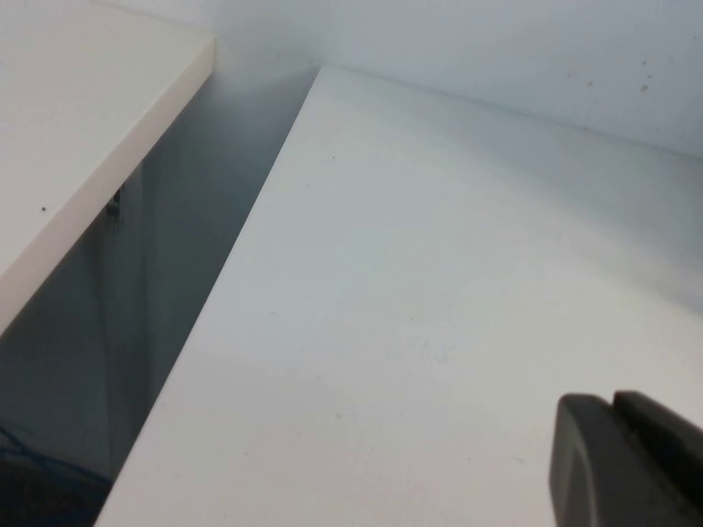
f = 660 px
Which has the larger depth value, the point at (330, 253) or the point at (302, 439)?
A. the point at (330, 253) B. the point at (302, 439)
Answer: A.
Does the point at (211, 435) or the point at (425, 373) sit farther from the camera?
A. the point at (211, 435) B. the point at (425, 373)
Answer: B.
Which is further into the scene, the point at (7, 260) or the point at (614, 216)?
A. the point at (7, 260) B. the point at (614, 216)
Answer: B.
The point at (332, 363) is how far from the camera?
A. 31 cm B. 15 cm
Answer: A.
I want to know how far the point at (425, 373) is from the point at (614, 216).
A. 53 cm B. 11 cm C. 24 cm
Answer: C.
From the point at (330, 253), how far is the point at (332, 363)?
A. 13 cm B. 8 cm
Answer: B.
